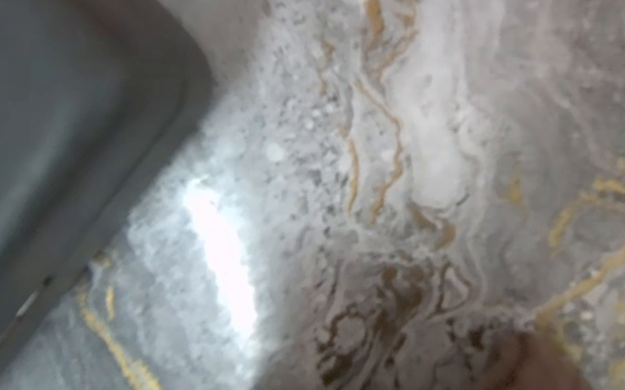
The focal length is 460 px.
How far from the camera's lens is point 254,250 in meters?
0.10

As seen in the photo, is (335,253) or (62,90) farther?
(335,253)

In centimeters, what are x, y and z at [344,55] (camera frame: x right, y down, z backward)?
(0.6, -2.4, -8.6)

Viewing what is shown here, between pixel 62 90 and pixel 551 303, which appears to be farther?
pixel 551 303

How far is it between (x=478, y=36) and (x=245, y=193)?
0.05m

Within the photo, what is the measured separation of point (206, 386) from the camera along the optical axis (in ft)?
0.34

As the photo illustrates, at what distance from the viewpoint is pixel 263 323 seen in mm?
99

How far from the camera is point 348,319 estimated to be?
0.10 m

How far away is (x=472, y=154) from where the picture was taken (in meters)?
0.08

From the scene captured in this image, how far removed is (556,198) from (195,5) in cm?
7.6

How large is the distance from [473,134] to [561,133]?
0.02 m

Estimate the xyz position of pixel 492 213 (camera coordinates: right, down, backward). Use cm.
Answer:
(3.5, 0.4, -8.6)

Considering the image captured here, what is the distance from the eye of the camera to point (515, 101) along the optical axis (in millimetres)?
81

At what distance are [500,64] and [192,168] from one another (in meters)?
0.06

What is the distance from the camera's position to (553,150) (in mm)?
81

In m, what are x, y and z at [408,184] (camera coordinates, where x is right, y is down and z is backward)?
(0.019, -0.002, -0.088)

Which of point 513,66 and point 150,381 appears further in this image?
point 150,381

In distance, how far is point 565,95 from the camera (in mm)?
79

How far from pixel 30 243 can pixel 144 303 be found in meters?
0.03

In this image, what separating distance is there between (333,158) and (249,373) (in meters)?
0.04

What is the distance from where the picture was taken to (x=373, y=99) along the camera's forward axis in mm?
86
